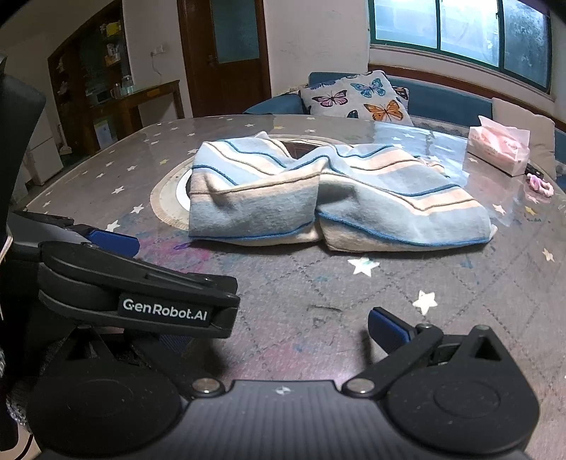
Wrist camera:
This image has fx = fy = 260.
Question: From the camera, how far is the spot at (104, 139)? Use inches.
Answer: Approximately 125.7 inches.

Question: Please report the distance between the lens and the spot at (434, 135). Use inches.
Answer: I'd say 18.8 inches.

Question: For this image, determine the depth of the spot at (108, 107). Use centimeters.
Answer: Maybe 164.5 centimeters.

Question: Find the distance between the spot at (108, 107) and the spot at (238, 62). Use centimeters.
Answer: Estimated: 123.6 centimeters.

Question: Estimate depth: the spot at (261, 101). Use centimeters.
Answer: 213.8 centimeters or so.

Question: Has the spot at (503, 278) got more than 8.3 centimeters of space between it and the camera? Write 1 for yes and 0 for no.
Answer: 1

